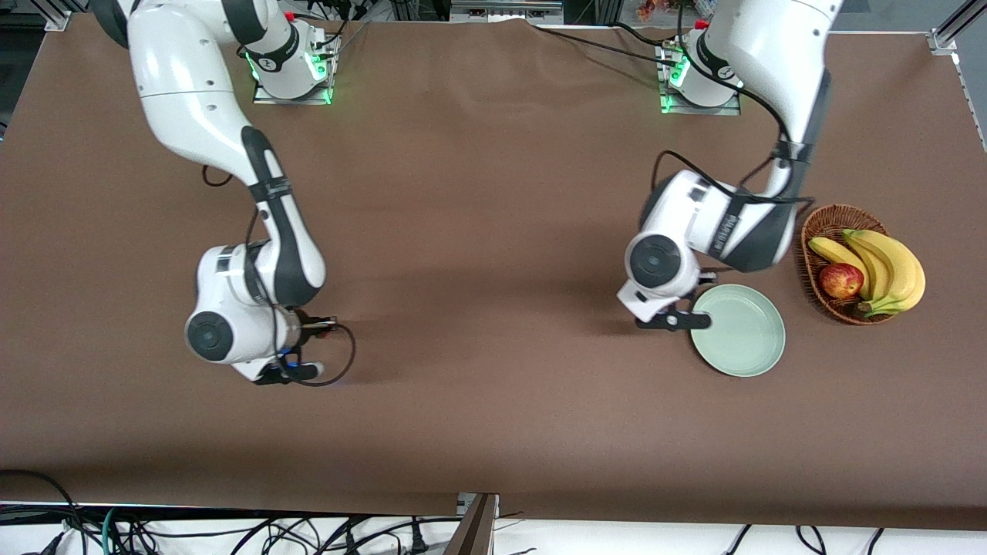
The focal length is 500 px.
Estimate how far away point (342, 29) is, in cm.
132.1
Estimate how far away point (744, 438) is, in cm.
99.8
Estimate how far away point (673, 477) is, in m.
0.977
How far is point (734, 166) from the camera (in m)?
1.194
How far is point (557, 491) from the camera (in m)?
0.968
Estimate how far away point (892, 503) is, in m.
0.967
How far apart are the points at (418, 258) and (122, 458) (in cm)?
69.7
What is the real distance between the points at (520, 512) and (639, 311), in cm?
45.8
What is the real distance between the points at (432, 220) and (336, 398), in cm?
43.8
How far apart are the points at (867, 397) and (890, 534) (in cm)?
25.4
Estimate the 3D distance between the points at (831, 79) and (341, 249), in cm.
93.3
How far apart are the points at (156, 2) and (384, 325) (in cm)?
65.8
